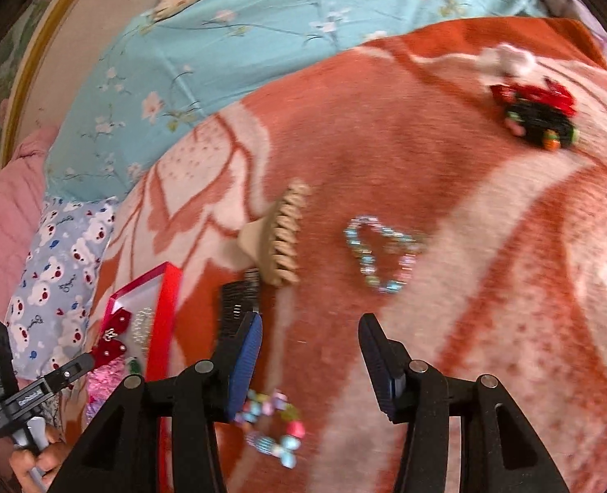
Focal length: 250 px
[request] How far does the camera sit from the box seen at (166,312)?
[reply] 26.5 cm
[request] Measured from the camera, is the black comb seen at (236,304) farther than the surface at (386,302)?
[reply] Yep
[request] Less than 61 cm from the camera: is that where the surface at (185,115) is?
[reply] Yep
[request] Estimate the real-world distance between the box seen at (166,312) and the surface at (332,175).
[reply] 24.8 cm
